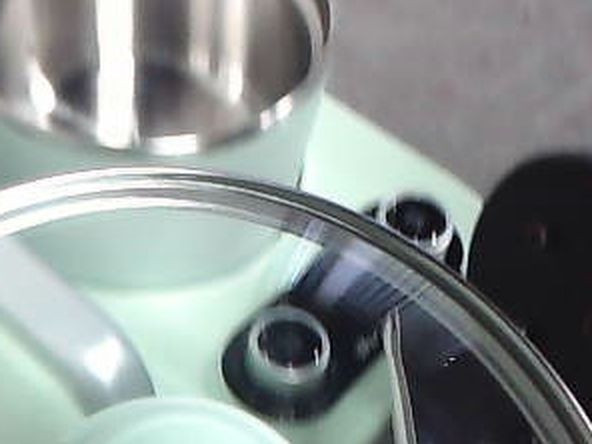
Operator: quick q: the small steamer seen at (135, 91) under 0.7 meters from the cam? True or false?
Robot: true
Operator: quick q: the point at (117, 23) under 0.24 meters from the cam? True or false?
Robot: false
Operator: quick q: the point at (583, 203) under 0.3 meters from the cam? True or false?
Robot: true
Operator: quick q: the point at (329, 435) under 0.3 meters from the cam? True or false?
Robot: false
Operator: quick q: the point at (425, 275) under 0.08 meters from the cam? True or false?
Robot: false
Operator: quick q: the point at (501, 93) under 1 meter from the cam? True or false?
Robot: true
